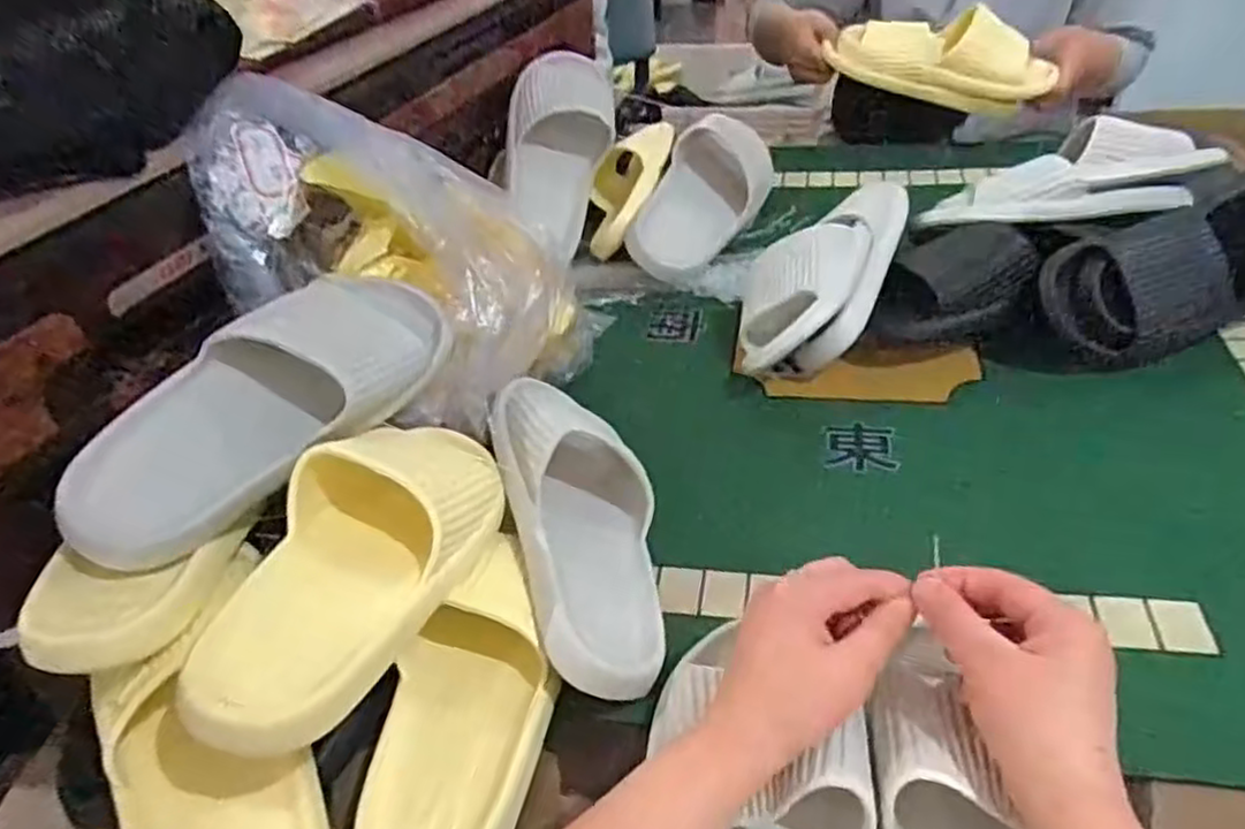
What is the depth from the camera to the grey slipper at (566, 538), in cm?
54.9
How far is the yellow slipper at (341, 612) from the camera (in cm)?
48.5
